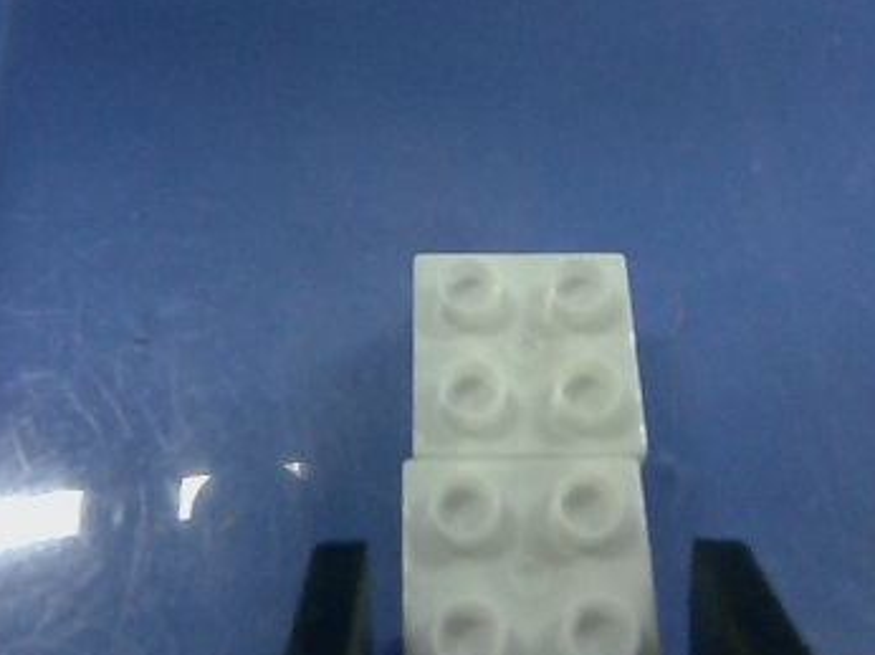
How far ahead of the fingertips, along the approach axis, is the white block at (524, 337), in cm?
1.4 centimeters.
